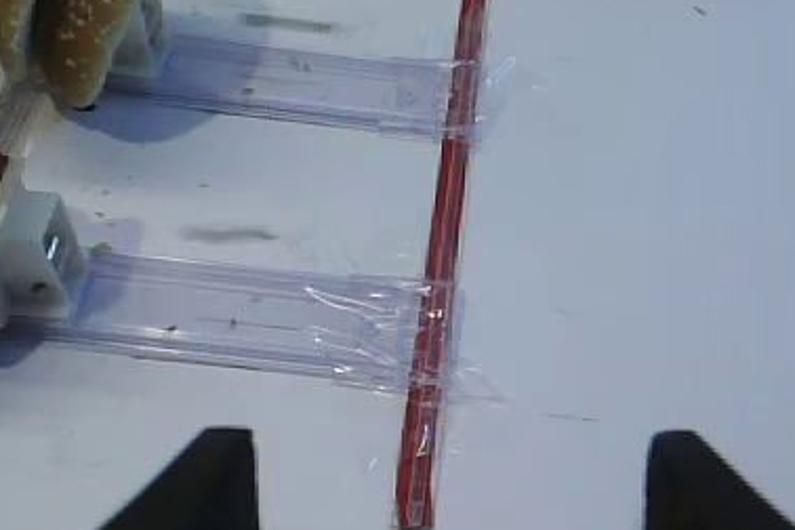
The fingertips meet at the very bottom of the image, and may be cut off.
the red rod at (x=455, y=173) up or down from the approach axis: down
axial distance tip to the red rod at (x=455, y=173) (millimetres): 238
